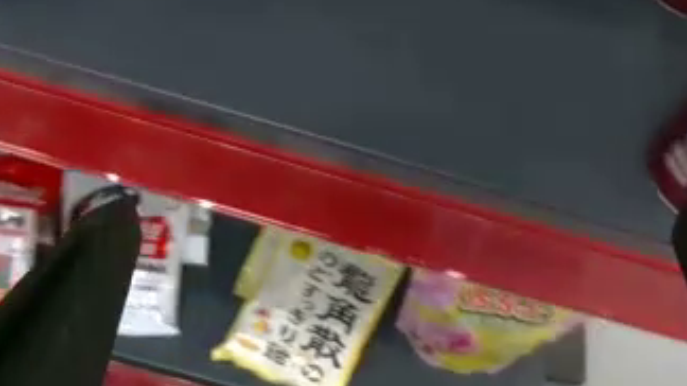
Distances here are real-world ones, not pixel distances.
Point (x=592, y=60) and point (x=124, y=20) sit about 239 mm from each other.
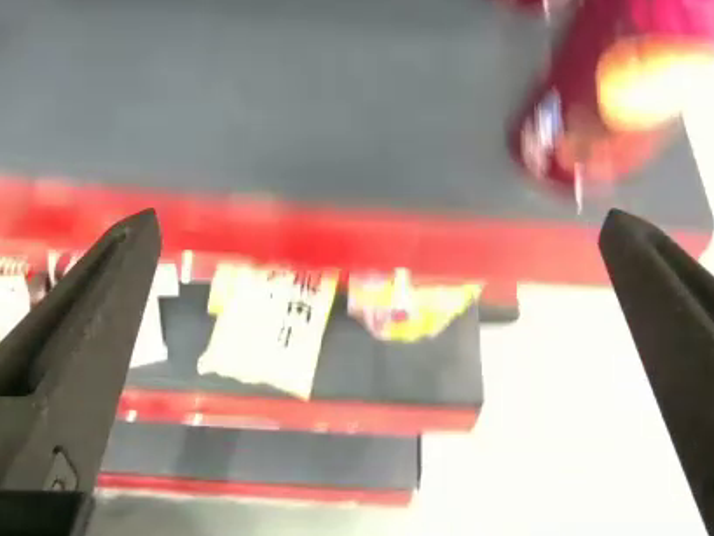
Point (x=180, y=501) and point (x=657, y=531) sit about 951 mm from each other.
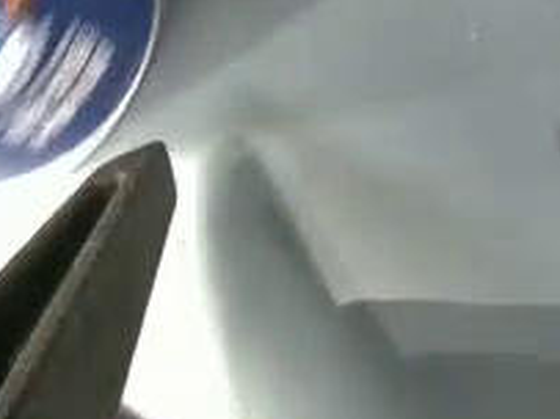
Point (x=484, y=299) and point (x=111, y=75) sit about 66 mm from each other.
